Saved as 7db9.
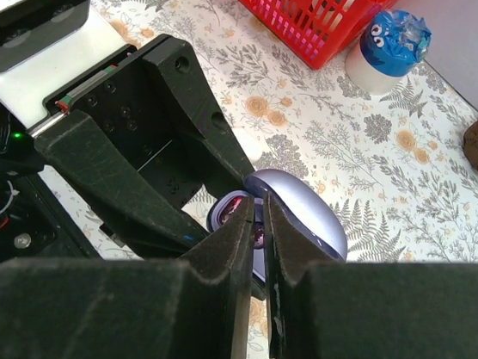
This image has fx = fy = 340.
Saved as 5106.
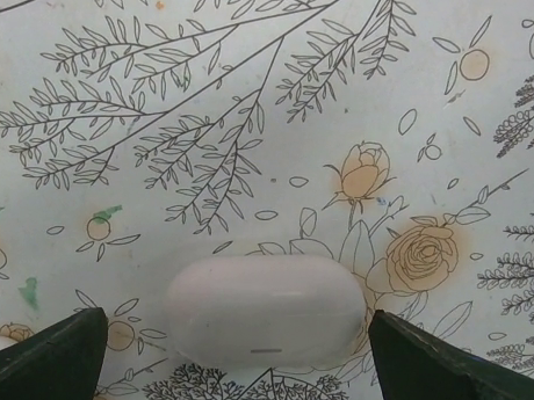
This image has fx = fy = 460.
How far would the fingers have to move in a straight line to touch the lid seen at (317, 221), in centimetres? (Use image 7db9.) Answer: 2.8cm
